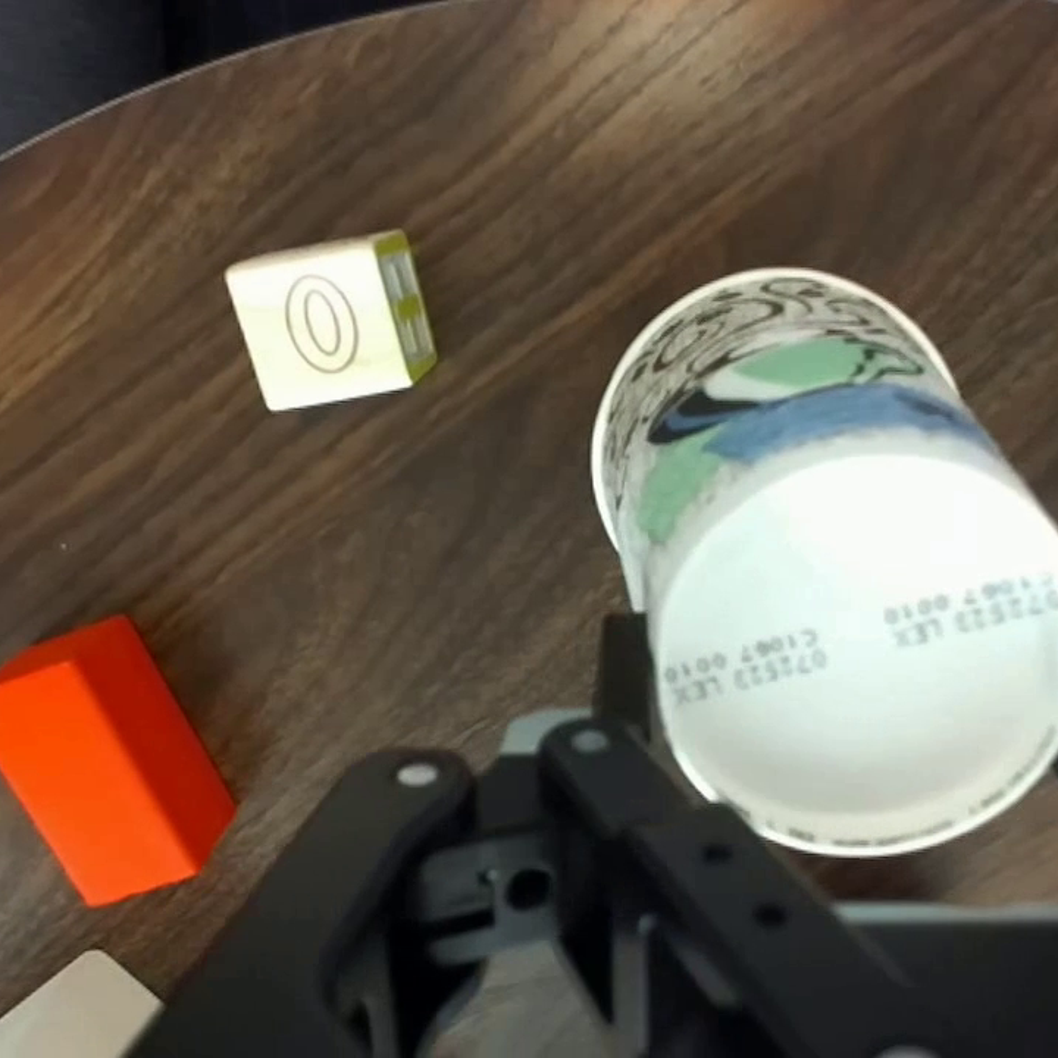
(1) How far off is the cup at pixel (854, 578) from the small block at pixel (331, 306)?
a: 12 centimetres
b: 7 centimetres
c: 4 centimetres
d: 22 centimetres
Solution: a
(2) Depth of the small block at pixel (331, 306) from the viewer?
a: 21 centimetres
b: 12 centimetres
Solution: a
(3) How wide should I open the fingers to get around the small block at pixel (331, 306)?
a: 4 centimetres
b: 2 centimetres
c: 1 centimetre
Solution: a
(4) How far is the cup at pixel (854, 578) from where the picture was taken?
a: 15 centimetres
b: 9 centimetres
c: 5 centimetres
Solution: a
